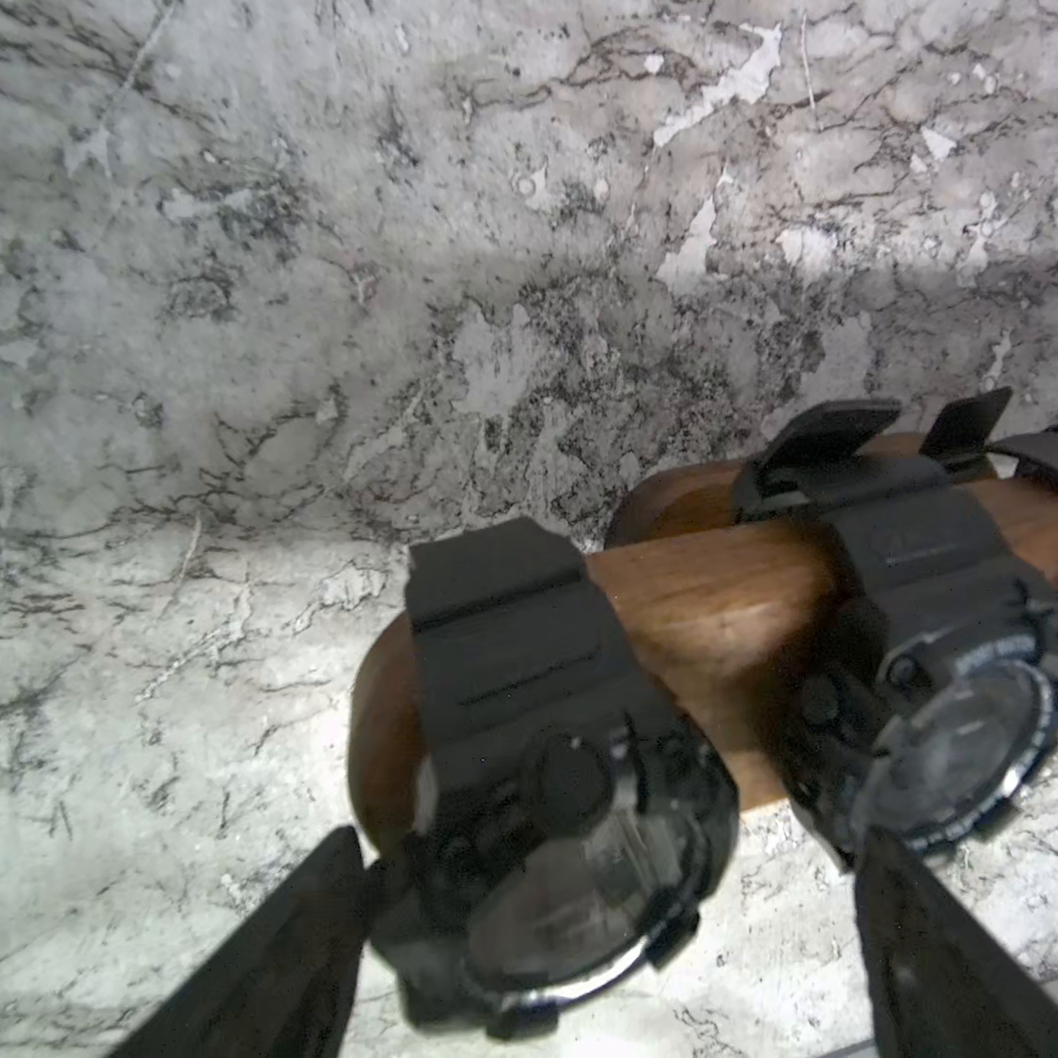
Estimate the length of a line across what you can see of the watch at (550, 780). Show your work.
Physical size ≈ 4.4 cm
Edge pixels: (419, 763), (737, 805)
Size in pixels = √((737 - 419)² + (805 - 763)²) = 321 px
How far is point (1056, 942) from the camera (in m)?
0.26
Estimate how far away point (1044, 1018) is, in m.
0.06
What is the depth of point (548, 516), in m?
0.18
